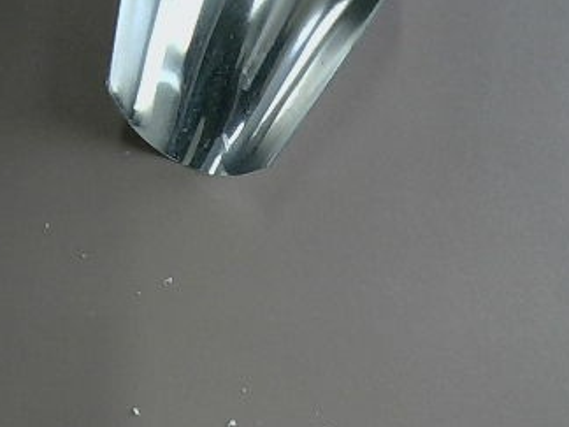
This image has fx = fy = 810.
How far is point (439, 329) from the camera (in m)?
0.339
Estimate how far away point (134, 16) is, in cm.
30.4
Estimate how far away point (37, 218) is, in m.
0.327
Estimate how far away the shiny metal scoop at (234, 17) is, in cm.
30.9
